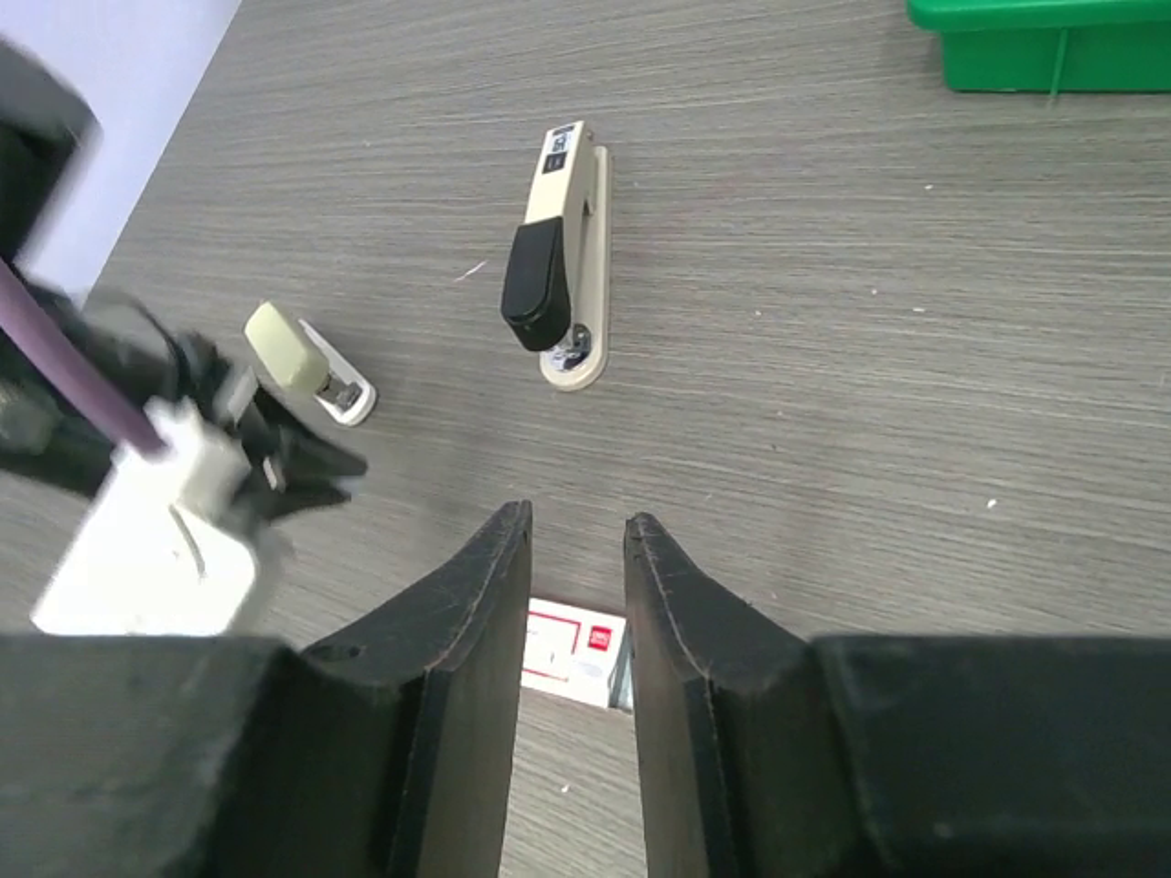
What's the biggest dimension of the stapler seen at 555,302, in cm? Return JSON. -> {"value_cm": 14.4}
